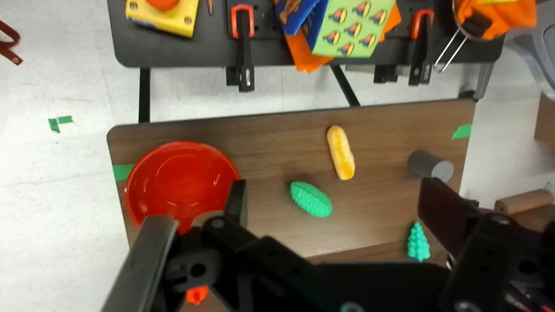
**Can I get the width of the bowl? I need it in inches.**
about 6.0 in

**How far into the scene is the bowl, counting from the camera? I need it in inches.**
about 19.3 in

